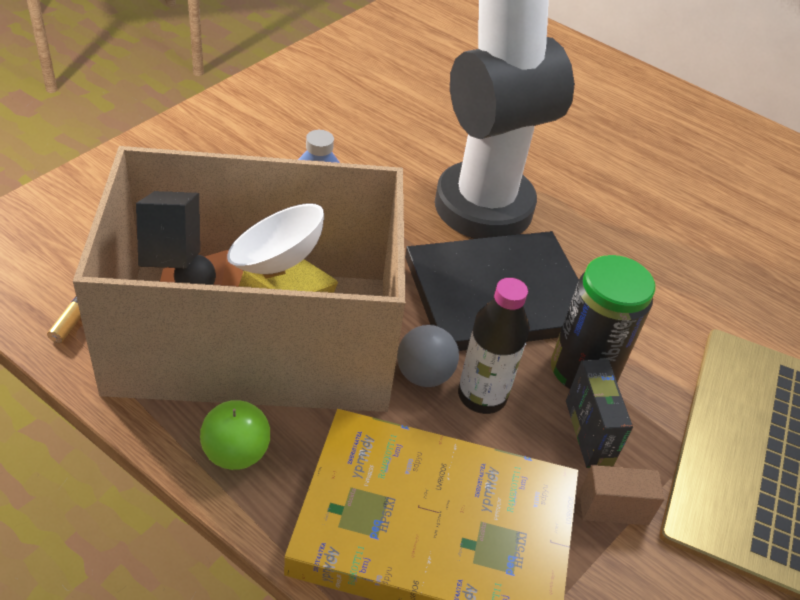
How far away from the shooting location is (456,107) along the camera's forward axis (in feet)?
3.507

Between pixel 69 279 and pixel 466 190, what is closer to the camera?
pixel 69 279

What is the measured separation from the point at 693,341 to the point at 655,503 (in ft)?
0.911

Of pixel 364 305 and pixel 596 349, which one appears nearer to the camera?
pixel 364 305

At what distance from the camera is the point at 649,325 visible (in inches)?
42.20

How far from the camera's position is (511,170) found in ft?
3.602

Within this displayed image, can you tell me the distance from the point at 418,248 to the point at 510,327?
0.260m

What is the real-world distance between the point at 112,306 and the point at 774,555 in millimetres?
674

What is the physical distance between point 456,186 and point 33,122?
1.456 m

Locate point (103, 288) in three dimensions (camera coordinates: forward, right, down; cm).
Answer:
(80.2, -26.8, -1.0)

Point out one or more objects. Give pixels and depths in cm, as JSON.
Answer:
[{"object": "bottle", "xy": [495, 349], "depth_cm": 87.8}, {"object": "ball", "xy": [428, 356], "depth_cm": 92.4}]

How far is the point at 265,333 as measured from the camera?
84.9 centimetres

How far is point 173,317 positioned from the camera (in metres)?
0.831

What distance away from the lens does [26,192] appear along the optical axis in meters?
1.118

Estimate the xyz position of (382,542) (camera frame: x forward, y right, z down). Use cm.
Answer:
(79.9, -1.6, 21.8)

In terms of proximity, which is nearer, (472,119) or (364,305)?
(364,305)

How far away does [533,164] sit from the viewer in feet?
4.163

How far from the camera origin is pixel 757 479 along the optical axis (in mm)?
918
